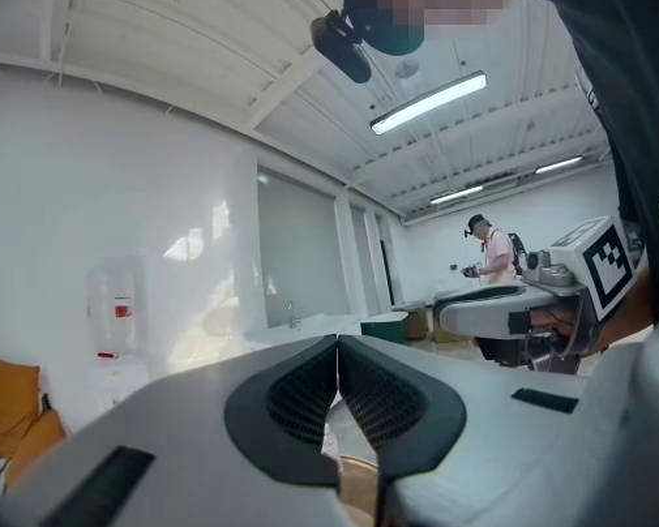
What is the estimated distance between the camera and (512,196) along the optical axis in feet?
11.716

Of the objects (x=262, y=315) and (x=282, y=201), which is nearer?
(x=262, y=315)

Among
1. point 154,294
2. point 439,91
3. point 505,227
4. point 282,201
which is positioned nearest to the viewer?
point 154,294

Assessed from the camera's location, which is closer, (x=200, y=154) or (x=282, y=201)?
(x=200, y=154)

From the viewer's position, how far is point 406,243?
194.98 inches

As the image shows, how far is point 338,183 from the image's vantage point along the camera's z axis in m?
3.157

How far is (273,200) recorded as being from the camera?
2239mm

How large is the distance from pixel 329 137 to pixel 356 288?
2.255 m

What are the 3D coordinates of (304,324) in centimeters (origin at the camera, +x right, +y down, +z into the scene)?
(-25.0, 61.6, 196.0)

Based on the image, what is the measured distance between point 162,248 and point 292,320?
4.248 feet

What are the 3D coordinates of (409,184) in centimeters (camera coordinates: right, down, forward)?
(170.0, -166.4, 380.0)

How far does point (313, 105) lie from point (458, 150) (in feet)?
8.413

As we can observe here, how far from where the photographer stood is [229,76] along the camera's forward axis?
115.1 centimetres

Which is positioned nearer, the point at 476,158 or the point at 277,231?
the point at 277,231

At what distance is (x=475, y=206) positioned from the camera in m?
4.082

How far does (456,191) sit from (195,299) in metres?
4.870

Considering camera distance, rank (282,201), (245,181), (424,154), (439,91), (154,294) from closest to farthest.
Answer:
1. (154,294)
2. (439,91)
3. (245,181)
4. (282,201)
5. (424,154)

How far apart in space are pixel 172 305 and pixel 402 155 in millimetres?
3215

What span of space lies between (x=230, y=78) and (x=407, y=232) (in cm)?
498.2

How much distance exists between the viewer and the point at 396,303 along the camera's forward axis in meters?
4.373

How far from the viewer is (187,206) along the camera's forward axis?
133.1 centimetres

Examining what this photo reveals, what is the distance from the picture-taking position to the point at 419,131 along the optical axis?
86.07 inches

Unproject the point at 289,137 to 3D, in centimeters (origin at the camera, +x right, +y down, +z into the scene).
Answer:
(-50.1, -152.4, 208.7)
